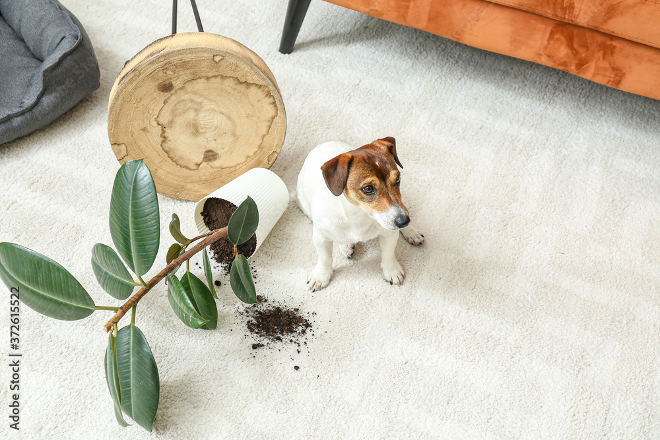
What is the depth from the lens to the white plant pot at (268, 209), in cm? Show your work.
Edges: (199, 233), (285, 184)
Real size parallel to the image plane ≈ 29.3 cm
Size in the image = √((285 - 199)² + (233 - 184)²) = 99 px
Focal length ≈ 480 px
Depth = focal length × real size / size in the image = 480 × 29.3 / 99 = 142.1 cm
